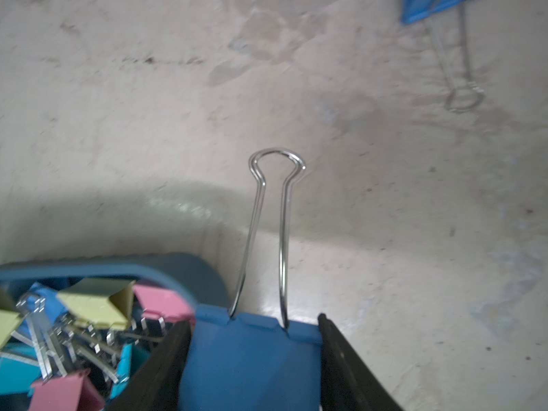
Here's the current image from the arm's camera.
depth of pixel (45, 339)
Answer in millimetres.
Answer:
Roughly 165 millimetres.
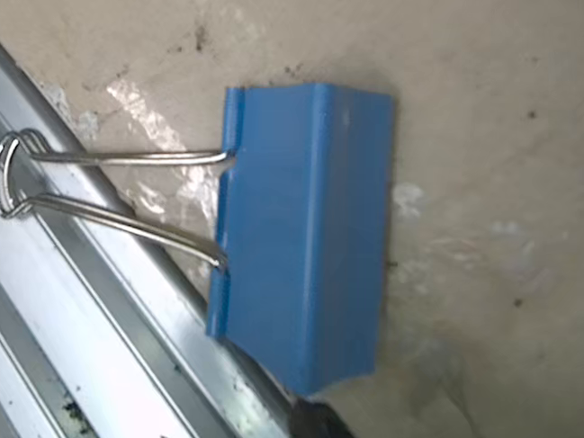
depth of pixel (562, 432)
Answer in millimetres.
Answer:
Roughly 131 millimetres.
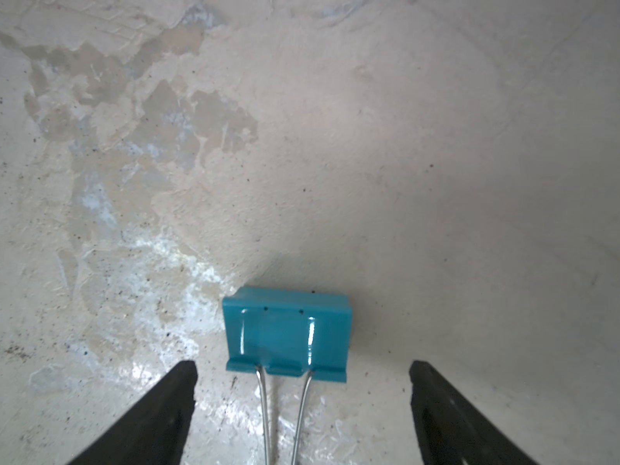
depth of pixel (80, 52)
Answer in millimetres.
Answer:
Roughly 133 millimetres.
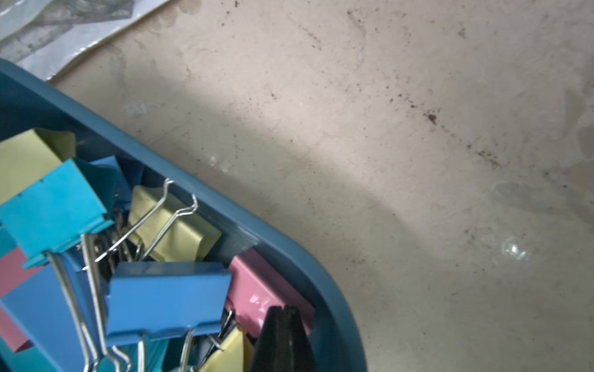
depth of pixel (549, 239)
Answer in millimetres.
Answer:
Roughly 134 millimetres.
